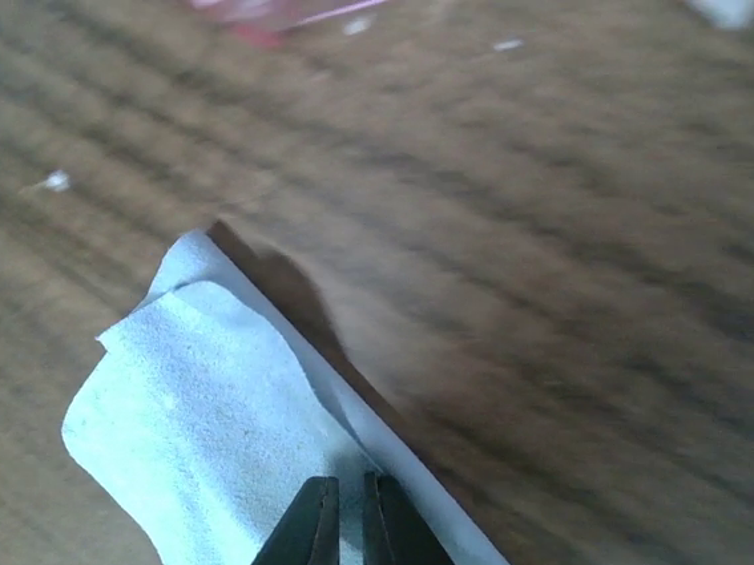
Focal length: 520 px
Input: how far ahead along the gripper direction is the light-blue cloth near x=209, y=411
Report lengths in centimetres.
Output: 1.3
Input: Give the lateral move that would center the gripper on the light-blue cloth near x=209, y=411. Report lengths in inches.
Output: left by 1.1
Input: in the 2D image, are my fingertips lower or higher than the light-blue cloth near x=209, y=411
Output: lower
